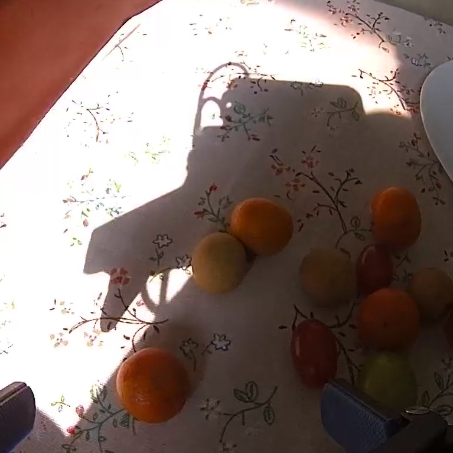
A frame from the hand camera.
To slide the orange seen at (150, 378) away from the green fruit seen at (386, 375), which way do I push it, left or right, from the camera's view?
left
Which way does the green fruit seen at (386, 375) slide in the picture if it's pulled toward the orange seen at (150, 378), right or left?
left
